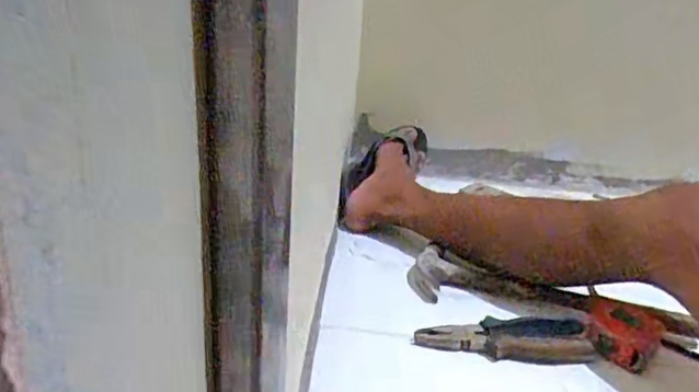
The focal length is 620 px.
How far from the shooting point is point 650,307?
0.72 meters

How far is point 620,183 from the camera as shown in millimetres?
1125

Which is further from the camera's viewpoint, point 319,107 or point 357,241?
point 319,107

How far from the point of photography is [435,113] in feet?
3.72

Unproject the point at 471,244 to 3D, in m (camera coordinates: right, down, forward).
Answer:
(0.161, 0.064, 0.808)

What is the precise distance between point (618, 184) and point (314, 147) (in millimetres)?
558

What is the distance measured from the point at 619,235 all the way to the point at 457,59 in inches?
17.64

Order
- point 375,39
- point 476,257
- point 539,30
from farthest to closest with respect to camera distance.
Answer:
point 539,30 > point 375,39 > point 476,257

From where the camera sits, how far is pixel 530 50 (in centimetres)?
109.0

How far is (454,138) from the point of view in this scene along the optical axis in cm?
119.3

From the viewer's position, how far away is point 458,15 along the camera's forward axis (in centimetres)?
95.0

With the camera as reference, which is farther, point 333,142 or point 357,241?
point 333,142

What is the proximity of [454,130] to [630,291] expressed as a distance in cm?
54.1

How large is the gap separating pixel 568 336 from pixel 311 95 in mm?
521

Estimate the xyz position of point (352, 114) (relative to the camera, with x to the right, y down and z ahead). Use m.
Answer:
(0.005, -0.139, 1.050)

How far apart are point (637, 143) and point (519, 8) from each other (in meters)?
0.34

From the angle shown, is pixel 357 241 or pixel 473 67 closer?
pixel 357 241

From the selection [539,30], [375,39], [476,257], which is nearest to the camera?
[476,257]

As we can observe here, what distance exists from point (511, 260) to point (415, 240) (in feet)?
0.46

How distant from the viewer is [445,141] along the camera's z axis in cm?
118.8

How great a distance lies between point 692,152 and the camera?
1.09 metres

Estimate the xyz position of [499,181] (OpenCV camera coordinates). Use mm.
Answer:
(269, -27, 1107)

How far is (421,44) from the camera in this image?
0.98m
